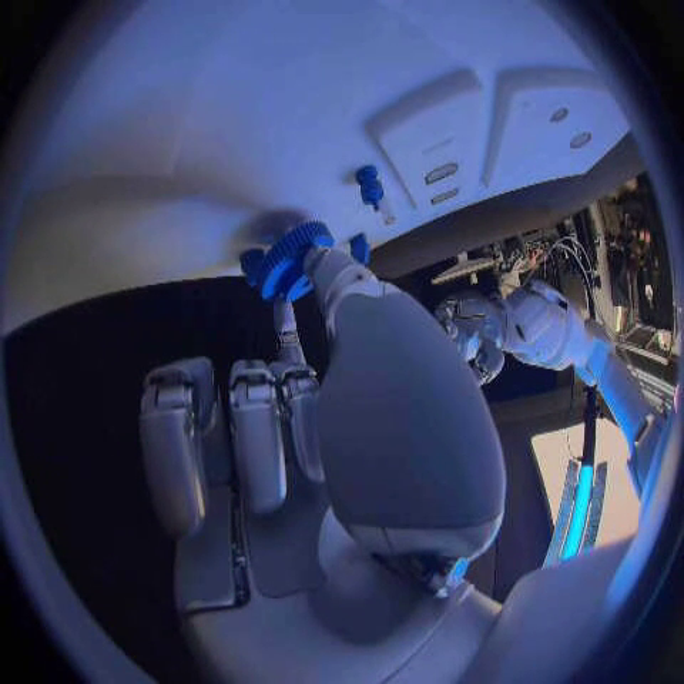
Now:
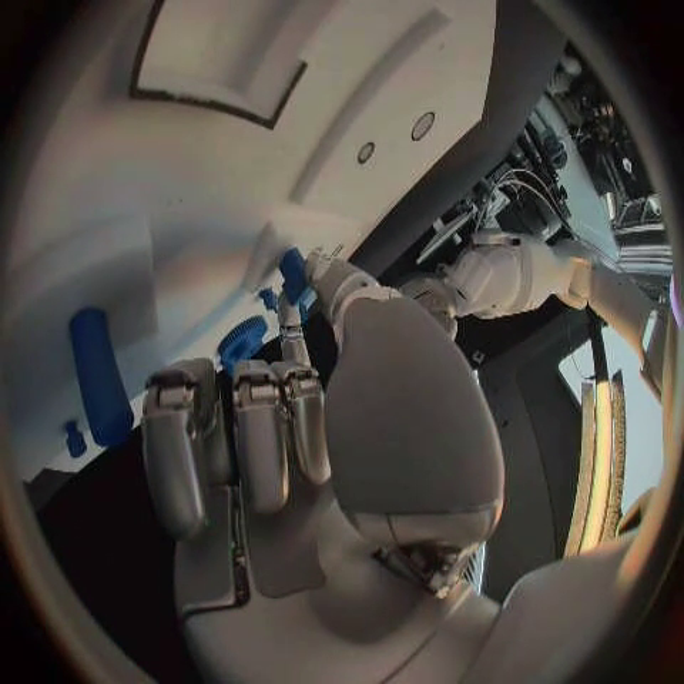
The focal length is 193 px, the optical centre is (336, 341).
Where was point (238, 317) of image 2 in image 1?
[311, 193]
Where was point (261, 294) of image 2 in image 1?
[363, 178]
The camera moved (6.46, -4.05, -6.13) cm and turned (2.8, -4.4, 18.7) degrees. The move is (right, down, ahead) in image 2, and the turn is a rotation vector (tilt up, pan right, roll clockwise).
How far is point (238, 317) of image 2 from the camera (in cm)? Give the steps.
In image 1: (311, 193)
Lens distortion: too large to triangulate
Depth ≈ 17.0 cm
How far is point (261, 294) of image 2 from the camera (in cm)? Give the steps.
In image 1: (363, 178)
Lens distortion: too large to triangulate
Depth ≈ 16.1 cm
